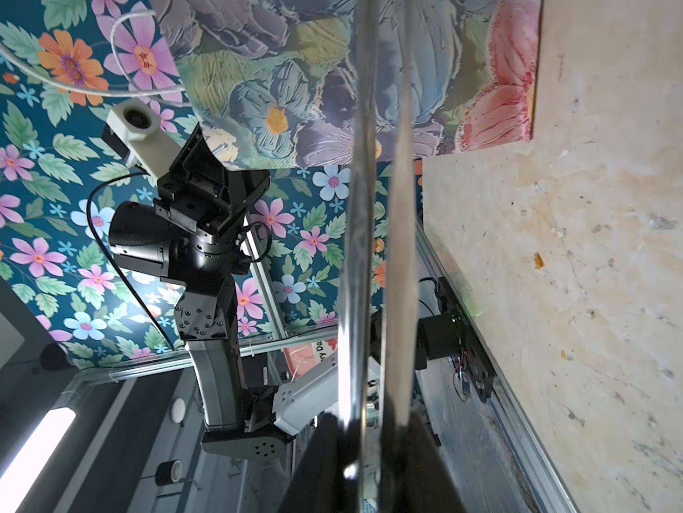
1. How far does the surface at column 431, row 39 lie from the point of view of this shot? (in inches)
8.1 inches
2. Camera distance of the surface at column 610, row 153? (in inches)
6.9 inches
3. Is the surface at column 643, row 72 less than 10 inches out from the lens? Reply YES or NO.
YES
4. i need the depth for the surface at column 667, row 116
(in inches)
5.5 inches
5. Estimate the real-world distance between the surface at column 491, row 321 and the surface at column 667, row 116. (in inches)
11.1 inches
6. How much farther off is the surface at column 491, row 321 than the surface at column 541, row 292? (in inches)
4.5 inches
7. Along the viewing direction, how far away is the surface at column 135, row 182? (in inches)
25.9 inches
